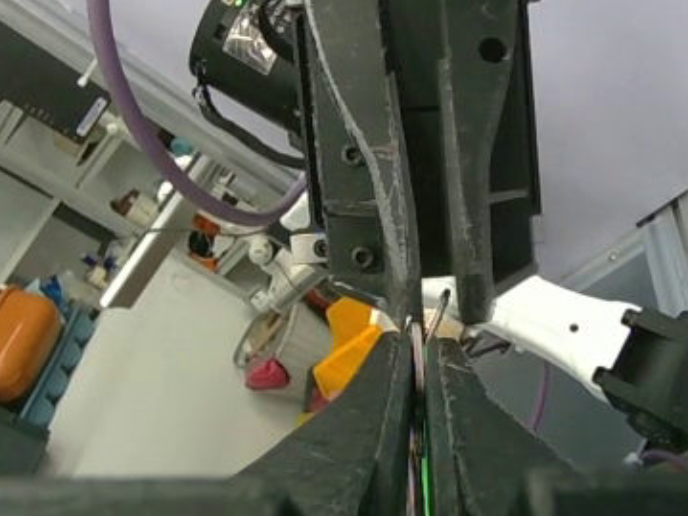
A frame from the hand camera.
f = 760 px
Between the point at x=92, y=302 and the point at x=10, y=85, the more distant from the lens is the point at x=92, y=302.
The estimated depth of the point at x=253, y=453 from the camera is 9.5 feet.
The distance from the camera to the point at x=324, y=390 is 3.8 feet.
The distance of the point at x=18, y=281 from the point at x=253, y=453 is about 3.7 feet.
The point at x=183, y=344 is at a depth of 9.8 feet.
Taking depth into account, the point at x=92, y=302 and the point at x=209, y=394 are 1.8 feet apart.
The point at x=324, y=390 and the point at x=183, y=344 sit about 6.4 feet from each other.
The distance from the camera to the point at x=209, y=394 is 9.6 feet.
